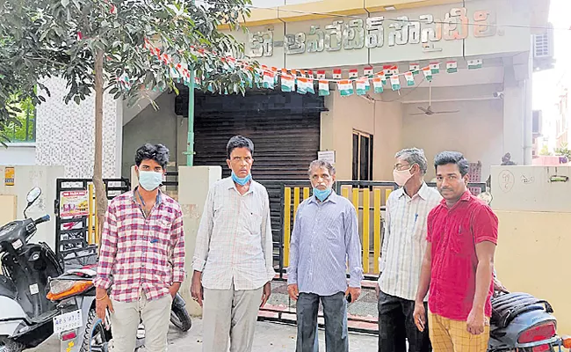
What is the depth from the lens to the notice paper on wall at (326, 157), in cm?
797.7
